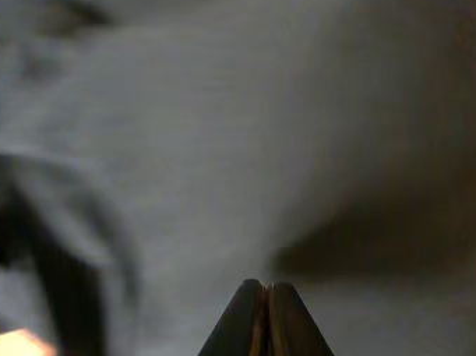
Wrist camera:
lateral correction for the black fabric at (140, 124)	left
